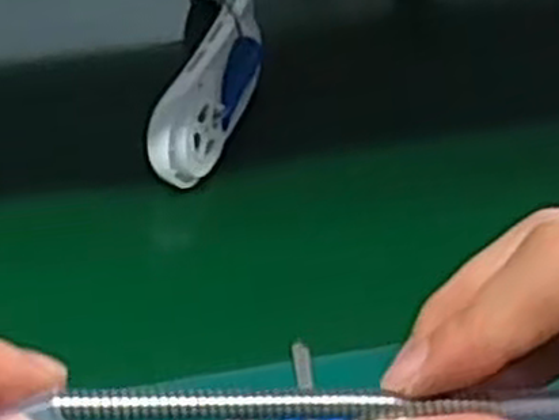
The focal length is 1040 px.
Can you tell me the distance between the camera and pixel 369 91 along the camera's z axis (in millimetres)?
1315

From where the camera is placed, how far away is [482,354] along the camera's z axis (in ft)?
0.646

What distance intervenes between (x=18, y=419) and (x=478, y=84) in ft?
3.732

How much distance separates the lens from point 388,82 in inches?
51.77

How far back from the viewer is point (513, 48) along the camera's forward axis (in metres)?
1.259

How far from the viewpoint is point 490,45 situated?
1276 millimetres

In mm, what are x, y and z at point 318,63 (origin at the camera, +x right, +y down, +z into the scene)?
(47, -185, 1310)

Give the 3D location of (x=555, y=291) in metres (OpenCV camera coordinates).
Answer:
(0.048, 0.014, 0.191)

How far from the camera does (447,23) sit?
1.306 meters

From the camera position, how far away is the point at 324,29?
51.39 inches

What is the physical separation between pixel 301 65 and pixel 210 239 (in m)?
0.780

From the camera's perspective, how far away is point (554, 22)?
1.232 metres

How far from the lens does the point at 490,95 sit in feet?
4.144

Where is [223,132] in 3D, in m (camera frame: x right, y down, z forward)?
(-0.030, -0.041, 0.542)
